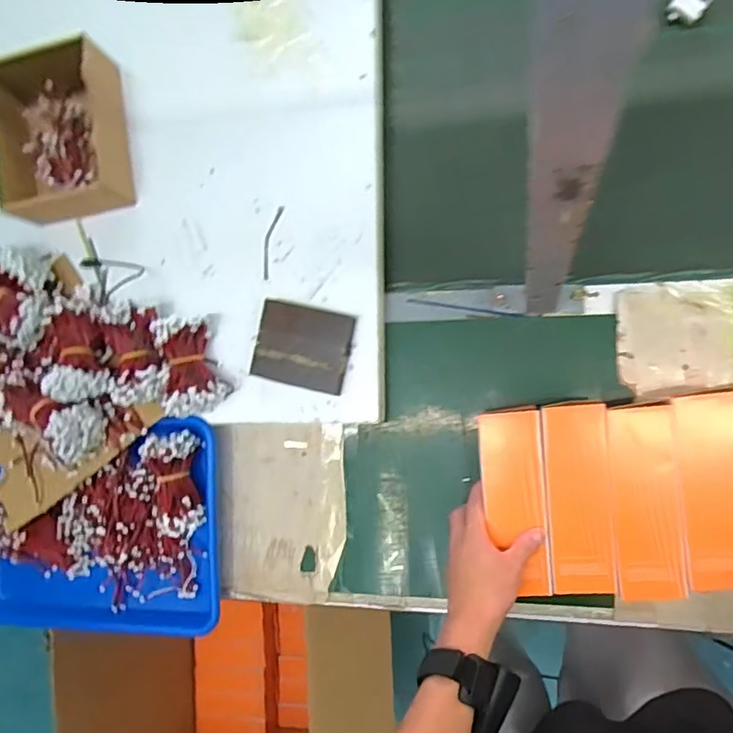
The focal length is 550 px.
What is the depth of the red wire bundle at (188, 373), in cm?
58.1
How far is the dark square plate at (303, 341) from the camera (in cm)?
57.6
